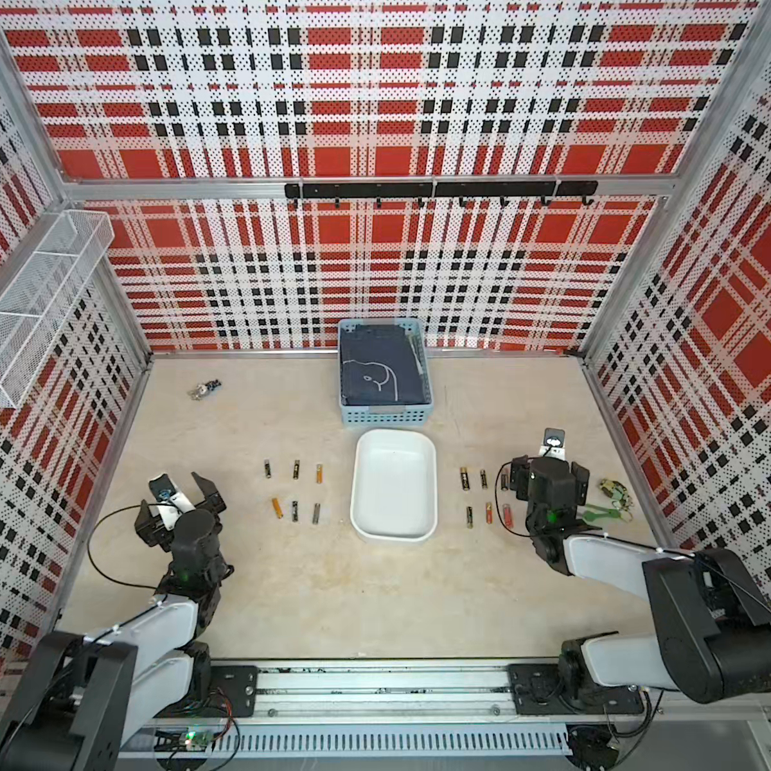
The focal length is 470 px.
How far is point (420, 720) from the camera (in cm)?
72.1
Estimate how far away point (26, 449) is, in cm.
83.2
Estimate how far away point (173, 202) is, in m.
0.954
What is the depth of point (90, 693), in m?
0.423
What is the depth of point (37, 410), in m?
0.861
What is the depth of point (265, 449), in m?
1.074
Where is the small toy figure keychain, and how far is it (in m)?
(196, 393), 1.130 m
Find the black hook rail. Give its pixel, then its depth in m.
(547, 188), 0.901 m
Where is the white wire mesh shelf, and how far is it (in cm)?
(2, 360), 70.7 cm
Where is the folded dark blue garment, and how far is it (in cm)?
(381, 364), 109.7 cm
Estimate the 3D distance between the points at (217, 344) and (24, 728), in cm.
97.1
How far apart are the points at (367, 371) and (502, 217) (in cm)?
43.5
